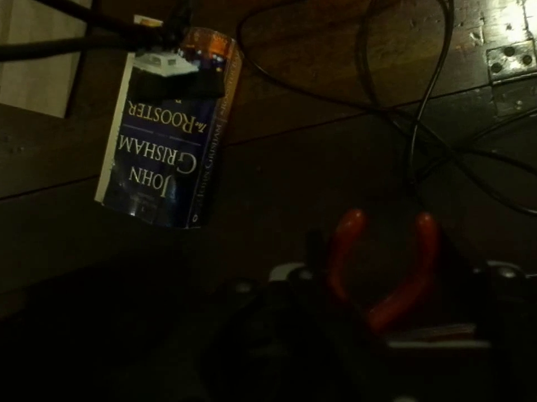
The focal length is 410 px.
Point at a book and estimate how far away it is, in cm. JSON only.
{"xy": [166, 132], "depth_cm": 39.1}
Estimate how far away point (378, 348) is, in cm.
8.9
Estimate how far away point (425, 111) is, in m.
0.39
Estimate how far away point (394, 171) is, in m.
0.40
